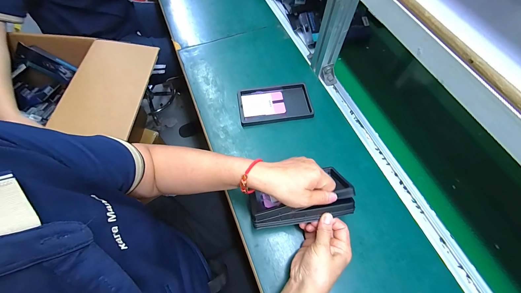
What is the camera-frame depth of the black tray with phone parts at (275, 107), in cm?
51.9
